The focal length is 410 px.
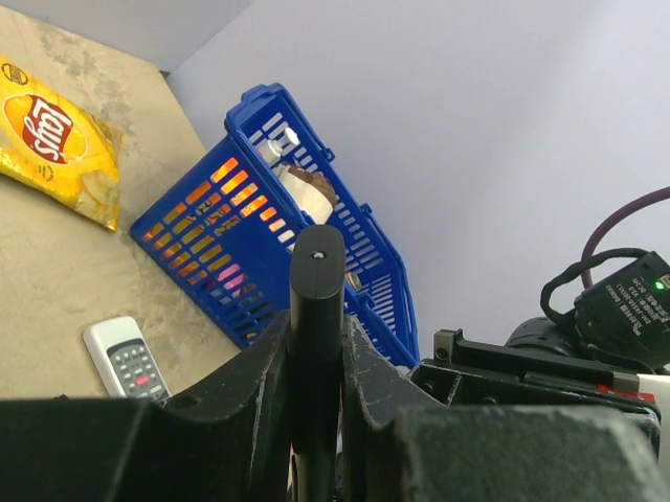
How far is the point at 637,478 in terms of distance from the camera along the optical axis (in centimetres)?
3.0

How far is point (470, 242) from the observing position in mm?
734

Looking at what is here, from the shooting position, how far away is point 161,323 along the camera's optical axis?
1.548 ft

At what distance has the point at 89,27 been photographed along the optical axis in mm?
602

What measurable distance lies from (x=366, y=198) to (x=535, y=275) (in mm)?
331

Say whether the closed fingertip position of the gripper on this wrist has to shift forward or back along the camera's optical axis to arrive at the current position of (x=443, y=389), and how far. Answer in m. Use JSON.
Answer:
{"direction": "forward", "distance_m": 0.046}

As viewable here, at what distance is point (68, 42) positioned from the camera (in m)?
0.572

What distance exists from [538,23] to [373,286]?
512 mm

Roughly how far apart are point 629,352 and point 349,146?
24.03 inches

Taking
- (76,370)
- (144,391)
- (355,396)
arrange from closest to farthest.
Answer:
(355,396), (76,370), (144,391)

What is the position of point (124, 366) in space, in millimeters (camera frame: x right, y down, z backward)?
(-207, 107, -384)

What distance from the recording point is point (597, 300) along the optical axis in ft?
0.769

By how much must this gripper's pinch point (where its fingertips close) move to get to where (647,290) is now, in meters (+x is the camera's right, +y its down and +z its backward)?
(0.173, -0.005, -0.069)

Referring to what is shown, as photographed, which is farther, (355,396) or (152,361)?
(152,361)

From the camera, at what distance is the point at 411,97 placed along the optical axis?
2.346 feet

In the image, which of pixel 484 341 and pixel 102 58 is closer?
pixel 102 58

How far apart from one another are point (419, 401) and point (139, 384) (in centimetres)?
38.6

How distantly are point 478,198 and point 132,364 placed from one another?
1.928 feet

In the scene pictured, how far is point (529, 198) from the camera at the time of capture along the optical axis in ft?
2.285

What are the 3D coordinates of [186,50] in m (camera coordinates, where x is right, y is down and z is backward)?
(-0.298, -0.392, -0.778)

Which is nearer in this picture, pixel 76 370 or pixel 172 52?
pixel 76 370

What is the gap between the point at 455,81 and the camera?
69.2 cm

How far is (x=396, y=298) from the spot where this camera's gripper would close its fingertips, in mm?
547

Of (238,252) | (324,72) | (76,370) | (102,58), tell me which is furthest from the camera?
(324,72)

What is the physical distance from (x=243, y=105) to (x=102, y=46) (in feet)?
1.207

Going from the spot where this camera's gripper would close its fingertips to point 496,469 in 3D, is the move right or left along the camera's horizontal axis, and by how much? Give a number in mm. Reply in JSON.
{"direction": "right", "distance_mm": 20}

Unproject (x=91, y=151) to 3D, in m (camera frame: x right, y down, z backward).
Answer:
(-0.291, -0.120, -0.469)
